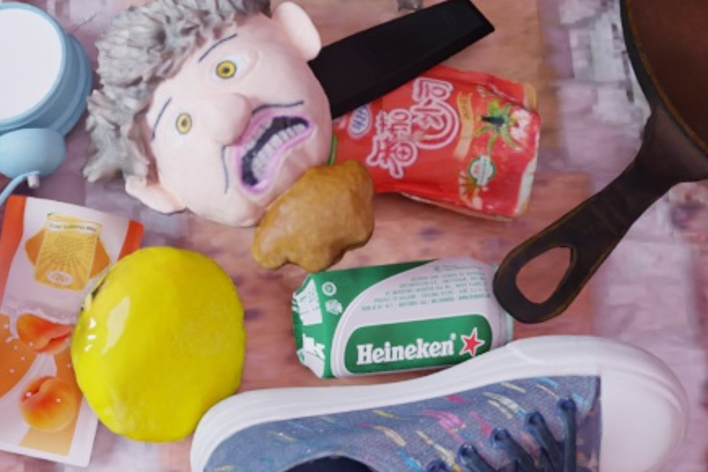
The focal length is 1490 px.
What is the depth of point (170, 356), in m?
0.692
